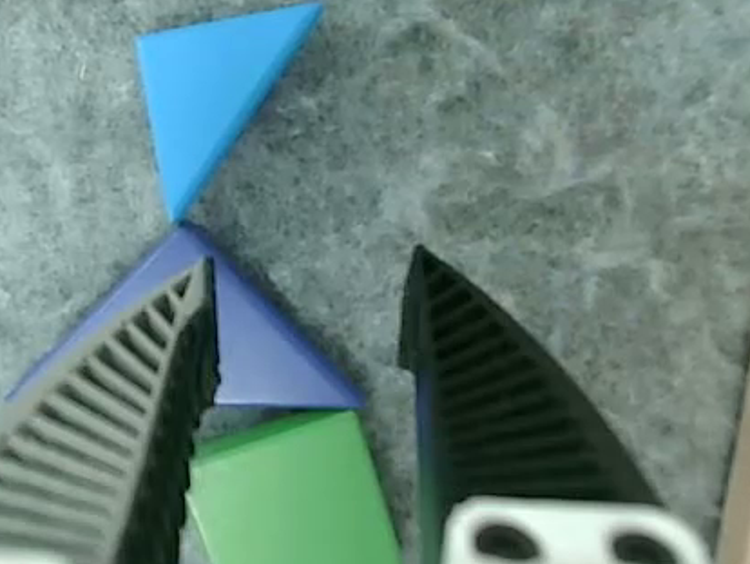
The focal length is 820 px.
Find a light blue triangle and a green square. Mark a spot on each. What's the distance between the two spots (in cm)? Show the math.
Light blue triangle: at (209, 73), depth ≈ 14.2 cm
Green square: at (285, 499), depth ≈ 14.8 cm
Gap across the image ≈ 7.7 cm
Depth gap = 14.8 - 14.2 = 0.6 cm
Distance = √(gap across the image² + depth gap²) = √(7.7² + 0.6²) = 7.7 cm
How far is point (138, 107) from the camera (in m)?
0.151
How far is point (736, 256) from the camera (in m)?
0.157
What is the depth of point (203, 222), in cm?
15.4
